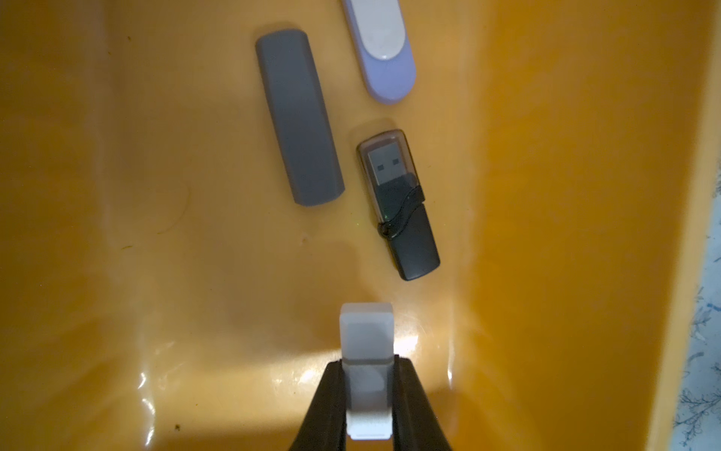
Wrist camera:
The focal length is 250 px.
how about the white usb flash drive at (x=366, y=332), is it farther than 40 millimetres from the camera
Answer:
yes
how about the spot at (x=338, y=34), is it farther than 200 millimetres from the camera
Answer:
no
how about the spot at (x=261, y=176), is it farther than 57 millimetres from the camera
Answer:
yes
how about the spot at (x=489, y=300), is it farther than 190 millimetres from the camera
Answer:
no
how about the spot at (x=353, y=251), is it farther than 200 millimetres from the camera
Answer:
no
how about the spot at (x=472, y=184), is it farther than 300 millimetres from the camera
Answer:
no
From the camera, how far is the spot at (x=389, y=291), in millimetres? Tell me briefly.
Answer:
About 108 millimetres from the camera.
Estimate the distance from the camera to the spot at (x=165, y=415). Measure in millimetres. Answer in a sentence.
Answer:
It's 103 millimetres away.
